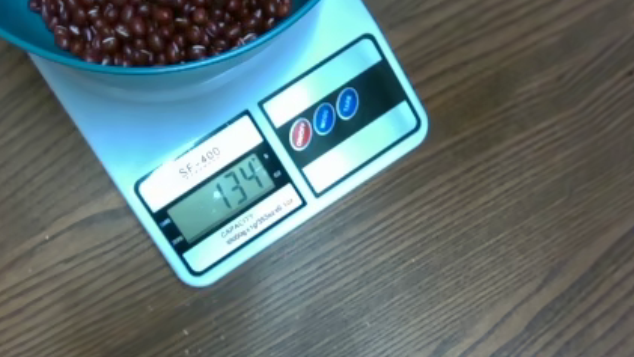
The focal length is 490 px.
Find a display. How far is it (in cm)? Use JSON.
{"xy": [232, 192], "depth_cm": 24.8}
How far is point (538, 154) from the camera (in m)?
0.275
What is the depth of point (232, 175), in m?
0.246
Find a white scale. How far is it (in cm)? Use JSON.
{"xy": [232, 154], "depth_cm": 24.3}
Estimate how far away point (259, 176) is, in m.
0.248
